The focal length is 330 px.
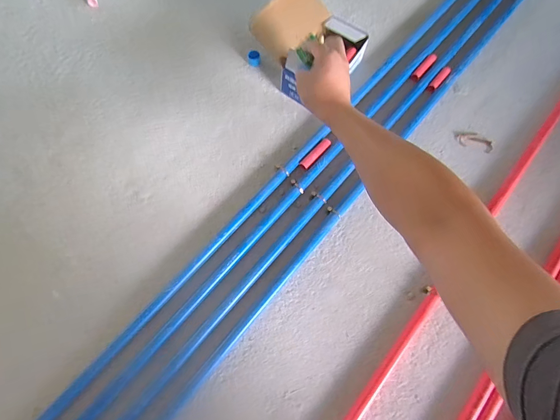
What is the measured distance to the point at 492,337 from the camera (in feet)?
0.791

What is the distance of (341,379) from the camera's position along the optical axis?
518 mm

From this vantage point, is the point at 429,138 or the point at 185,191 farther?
the point at 429,138

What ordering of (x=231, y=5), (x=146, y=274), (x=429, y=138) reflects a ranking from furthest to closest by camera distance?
(x=231, y=5) → (x=429, y=138) → (x=146, y=274)

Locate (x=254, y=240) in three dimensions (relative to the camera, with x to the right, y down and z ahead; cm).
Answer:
(-4.5, 5.4, 57.1)

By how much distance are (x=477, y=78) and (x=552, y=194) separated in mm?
303

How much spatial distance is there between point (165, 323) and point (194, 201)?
0.713 feet

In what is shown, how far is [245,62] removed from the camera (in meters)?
0.735

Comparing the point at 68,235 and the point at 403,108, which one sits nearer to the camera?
the point at 68,235

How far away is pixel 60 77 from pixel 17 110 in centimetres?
10.8

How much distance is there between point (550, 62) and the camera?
0.753 m

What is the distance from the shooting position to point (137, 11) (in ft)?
2.488

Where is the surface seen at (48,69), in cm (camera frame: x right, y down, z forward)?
(-49.4, -30.0, 69.4)

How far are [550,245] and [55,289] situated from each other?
87.4 cm

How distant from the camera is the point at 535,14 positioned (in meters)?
0.836

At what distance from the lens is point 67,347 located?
1.661 feet

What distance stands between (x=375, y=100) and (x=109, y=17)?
634 millimetres

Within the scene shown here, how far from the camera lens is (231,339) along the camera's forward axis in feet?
1.744

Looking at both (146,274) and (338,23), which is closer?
(146,274)

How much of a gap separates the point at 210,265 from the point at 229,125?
0.289 metres

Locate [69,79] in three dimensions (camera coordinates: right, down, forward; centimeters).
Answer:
(-44.5, -27.7, 68.9)

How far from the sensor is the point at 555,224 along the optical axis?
61.7cm

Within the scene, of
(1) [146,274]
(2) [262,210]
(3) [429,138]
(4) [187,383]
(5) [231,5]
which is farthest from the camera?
(5) [231,5]
